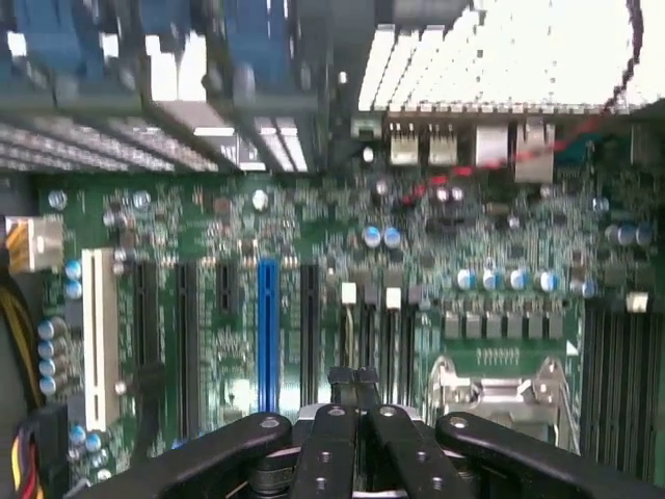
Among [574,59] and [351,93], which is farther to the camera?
[351,93]

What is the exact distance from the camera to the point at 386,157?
0.643ft

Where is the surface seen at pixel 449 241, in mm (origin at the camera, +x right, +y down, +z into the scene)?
(59, -6, 206)

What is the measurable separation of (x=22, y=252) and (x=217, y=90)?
0.14 meters

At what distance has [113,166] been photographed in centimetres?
18.4

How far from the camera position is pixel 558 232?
0.21m

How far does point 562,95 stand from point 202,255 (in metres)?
0.17

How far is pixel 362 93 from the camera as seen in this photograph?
5.62 inches

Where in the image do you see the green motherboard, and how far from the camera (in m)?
(313, 261), 0.206 m

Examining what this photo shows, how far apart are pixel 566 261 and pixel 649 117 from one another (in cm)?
7.3

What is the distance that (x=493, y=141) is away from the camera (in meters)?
0.18

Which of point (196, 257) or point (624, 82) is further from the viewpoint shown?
point (196, 257)

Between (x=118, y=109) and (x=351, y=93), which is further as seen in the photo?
(x=351, y=93)

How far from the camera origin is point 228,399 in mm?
209

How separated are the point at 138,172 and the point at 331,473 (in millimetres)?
176

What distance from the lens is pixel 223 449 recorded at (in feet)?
0.29

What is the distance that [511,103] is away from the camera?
152mm

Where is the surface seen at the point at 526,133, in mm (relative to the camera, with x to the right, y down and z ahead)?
(84, -52, 175)
